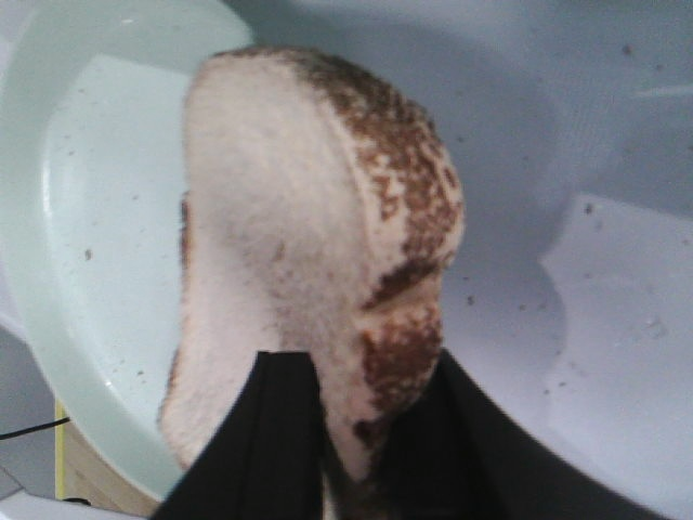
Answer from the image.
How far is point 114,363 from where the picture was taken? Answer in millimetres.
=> 241 mm
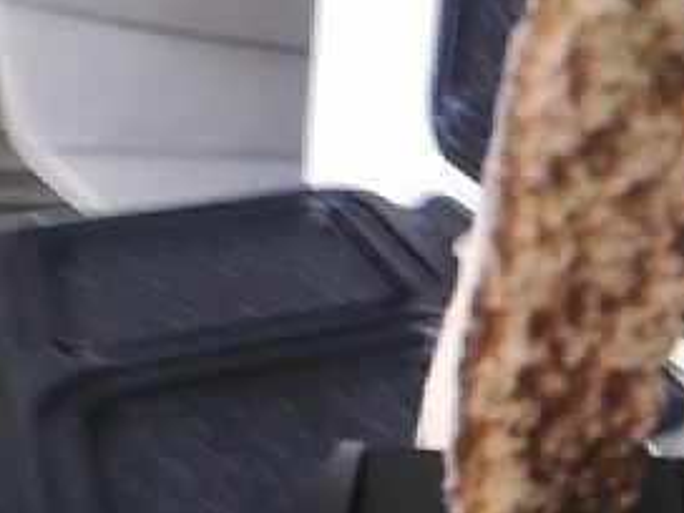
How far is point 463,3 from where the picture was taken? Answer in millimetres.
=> 475 mm
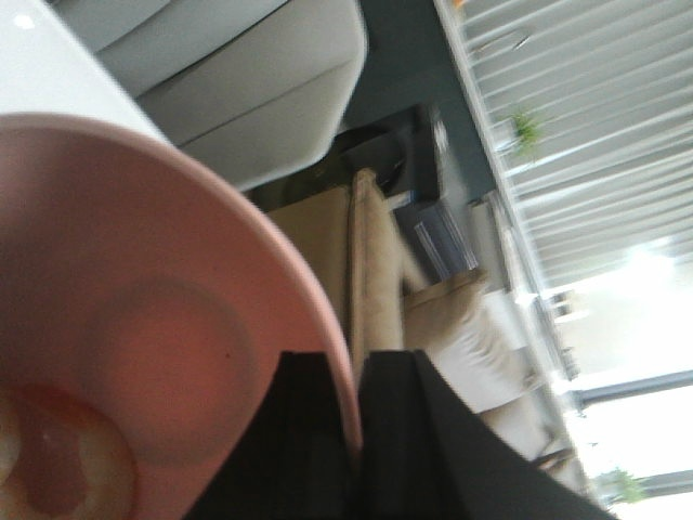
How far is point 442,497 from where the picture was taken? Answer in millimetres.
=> 73 mm
